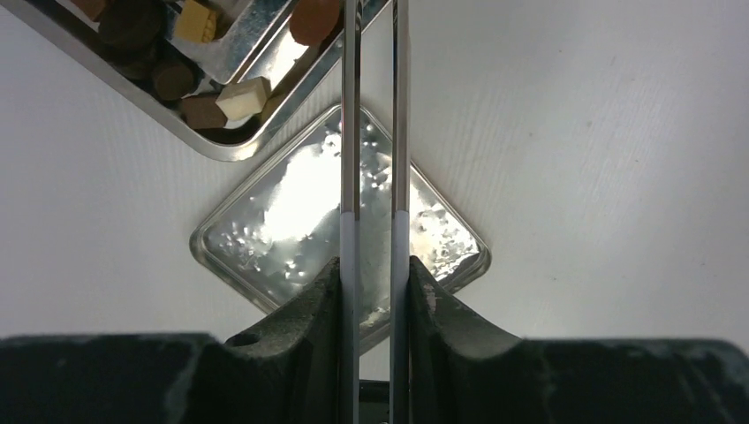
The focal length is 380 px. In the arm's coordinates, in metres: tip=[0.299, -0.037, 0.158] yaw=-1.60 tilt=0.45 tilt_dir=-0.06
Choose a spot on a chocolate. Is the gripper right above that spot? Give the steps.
Chocolate: pixel (204, 115)
Spot straight below the gripper: (373, 157)
Gap right in the image ~ -0.110 m
Gap up in the image ~ 0.035 m
Image right, in the arm's axes = (cos(yaw), sin(yaw)) = (cos(-1.60), sin(-1.60)) = (-0.029, -1.000)
Image up, in the arm's axes = (-sin(yaw), cos(yaw)) = (1.000, -0.029)
Move = gap right * image right + gap up * image up = -0.110 * (-0.029, -1.000) + 0.035 * (1.000, -0.029) = (0.038, 0.109) m
New position = tip + move = (0.299, -0.037) + (0.038, 0.109) = (0.337, 0.072) m
Length of the move = sqrt(0.038**2 + 0.109**2) = 0.115 m
Lined up (within 0.02 m)? 0.115 >= 0.02, so no
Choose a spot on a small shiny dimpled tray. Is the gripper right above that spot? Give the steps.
Small shiny dimpled tray: pixel (263, 242)
Spot straight below the gripper: (373, 157)
Gap right in the image ~ -0.091 m
Gap up in the image ~ -0.072 m
Image right, in the arm's axes = (cos(yaw), sin(yaw)) = (cos(-1.60), sin(-1.60)) = (-0.029, -1.000)
Image up, in the arm's axes = (-sin(yaw), cos(yaw)) = (1.000, -0.029)
Move = gap right * image right + gap up * image up = -0.091 * (-0.029, -1.000) + (-0.072) * (1.000, -0.029) = (-0.069, 0.093) m
New position = tip + move = (0.299, -0.037) + (-0.069, 0.093) = (0.230, 0.056) m
Length of the move = sqrt((-0.069)**2 + 0.093**2) = 0.116 m
Lined up (within 0.02 m)? 0.116 >= 0.02, so no
